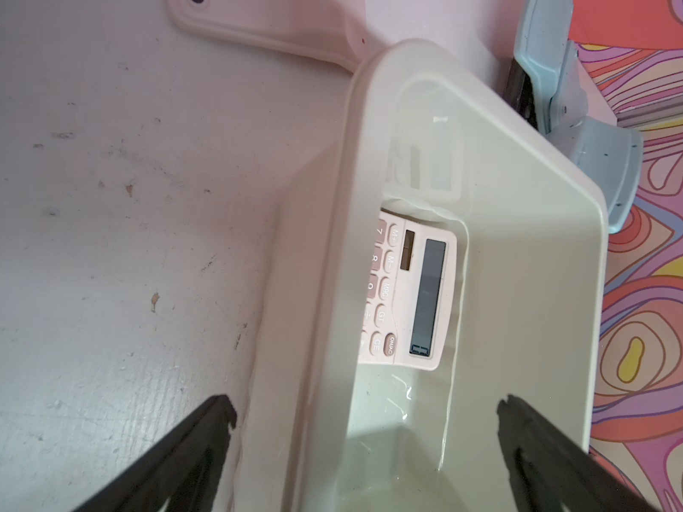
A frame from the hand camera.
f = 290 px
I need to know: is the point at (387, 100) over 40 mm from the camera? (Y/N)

Y

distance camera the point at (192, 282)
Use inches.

7.5 in or so.

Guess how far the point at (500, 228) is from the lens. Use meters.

The camera is 0.247 m from the point at (500, 228).

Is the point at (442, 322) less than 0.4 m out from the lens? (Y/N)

Y

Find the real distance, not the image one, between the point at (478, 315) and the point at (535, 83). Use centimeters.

Somewhere around 25.5 cm.

